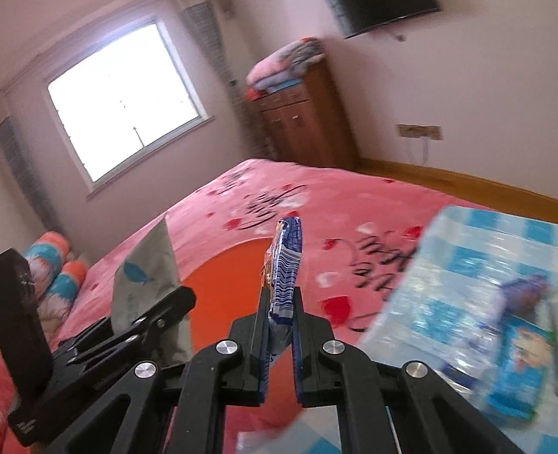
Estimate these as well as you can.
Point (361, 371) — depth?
6.9cm.
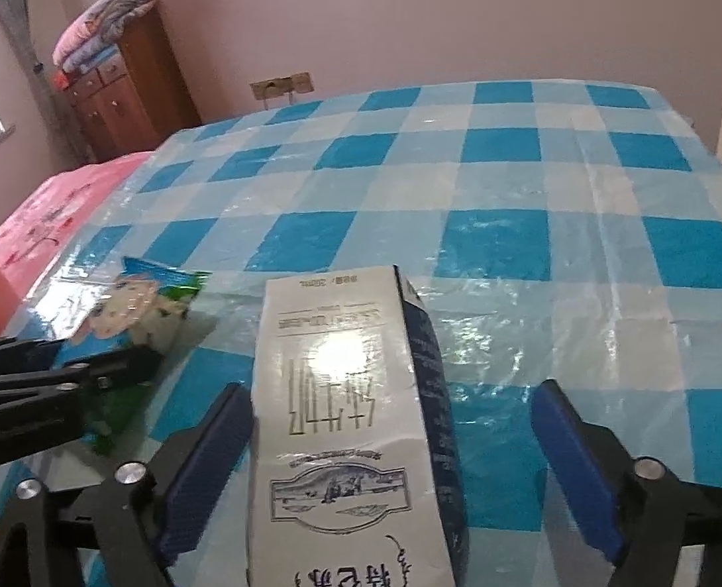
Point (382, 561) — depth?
8.1cm.
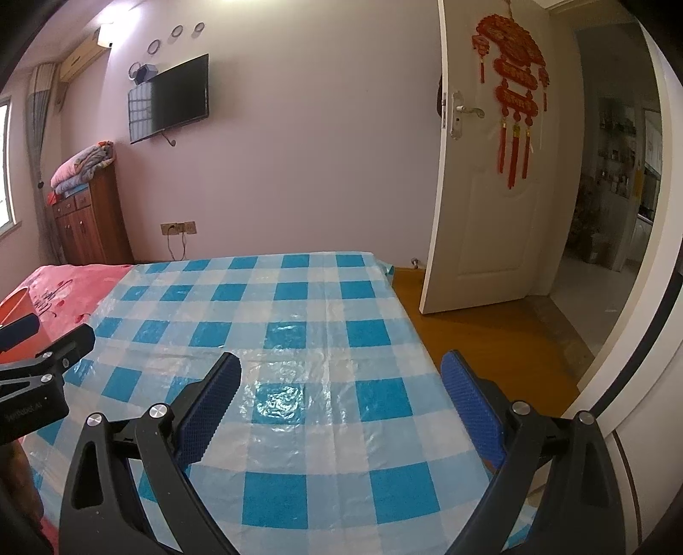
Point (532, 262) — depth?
127.4cm.
